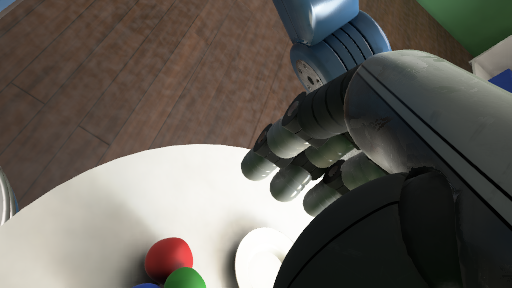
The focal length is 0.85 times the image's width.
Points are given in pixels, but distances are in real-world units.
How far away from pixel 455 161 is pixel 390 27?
381.9cm

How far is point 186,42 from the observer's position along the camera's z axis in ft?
6.909

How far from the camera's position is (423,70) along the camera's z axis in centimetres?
13.3

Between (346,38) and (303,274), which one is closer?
(303,274)

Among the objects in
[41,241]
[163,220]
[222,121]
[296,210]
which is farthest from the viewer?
[222,121]

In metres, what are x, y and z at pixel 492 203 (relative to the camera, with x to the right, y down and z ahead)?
(0.046, 0.012, 0.085)

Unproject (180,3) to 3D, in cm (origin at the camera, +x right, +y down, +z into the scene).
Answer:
(-38.2, -71.0, 220.9)

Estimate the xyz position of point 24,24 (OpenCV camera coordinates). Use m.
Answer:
(-0.865, -0.447, 1.634)

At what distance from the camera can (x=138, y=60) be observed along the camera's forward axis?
6.166 ft

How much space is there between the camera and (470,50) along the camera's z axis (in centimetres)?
452.4

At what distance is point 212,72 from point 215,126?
30.7 centimetres

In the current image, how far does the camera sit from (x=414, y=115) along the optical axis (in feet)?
0.387

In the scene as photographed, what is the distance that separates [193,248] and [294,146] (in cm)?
61.3

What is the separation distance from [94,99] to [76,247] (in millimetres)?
1087

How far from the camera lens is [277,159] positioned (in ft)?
0.841

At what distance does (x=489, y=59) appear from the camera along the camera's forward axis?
4.294 m

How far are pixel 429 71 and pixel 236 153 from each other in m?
0.851

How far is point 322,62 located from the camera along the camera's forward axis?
572 millimetres

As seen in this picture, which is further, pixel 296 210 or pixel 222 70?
pixel 222 70

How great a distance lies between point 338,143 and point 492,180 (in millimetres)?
164

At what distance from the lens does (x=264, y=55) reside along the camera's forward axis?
2.428m

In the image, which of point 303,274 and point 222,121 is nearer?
point 303,274

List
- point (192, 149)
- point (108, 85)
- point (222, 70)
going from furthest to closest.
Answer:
point (222, 70)
point (108, 85)
point (192, 149)
